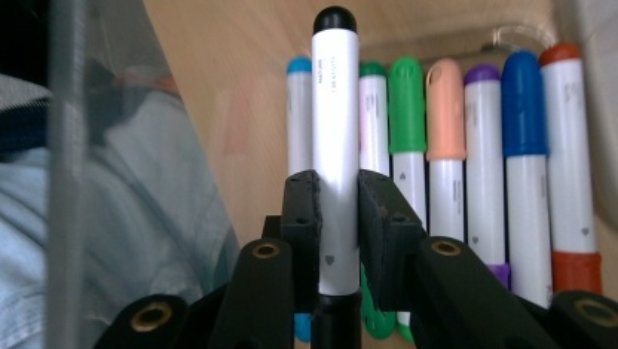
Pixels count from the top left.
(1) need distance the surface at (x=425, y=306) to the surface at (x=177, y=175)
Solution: About 227 millimetres
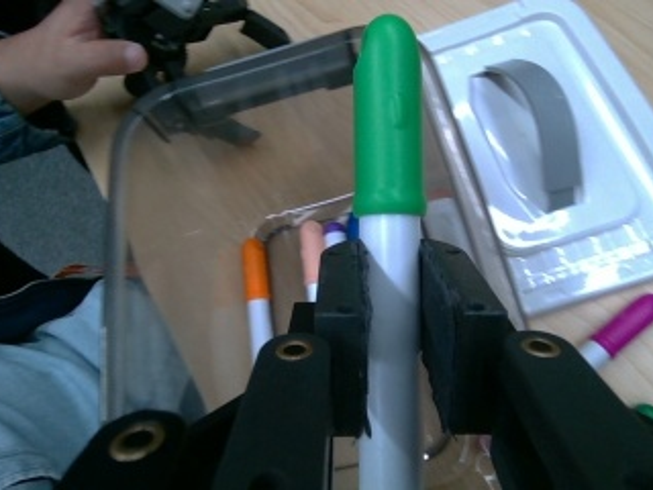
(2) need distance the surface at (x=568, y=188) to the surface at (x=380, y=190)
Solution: About 229 millimetres
